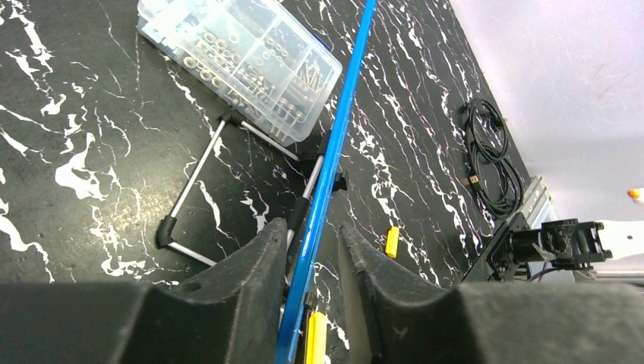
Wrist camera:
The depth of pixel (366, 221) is 44.2 cm.
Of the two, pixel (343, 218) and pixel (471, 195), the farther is pixel (471, 195).
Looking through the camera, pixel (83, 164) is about 26.7 cm away.
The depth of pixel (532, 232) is 61.2 cm.
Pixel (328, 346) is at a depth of 36.1 cm.
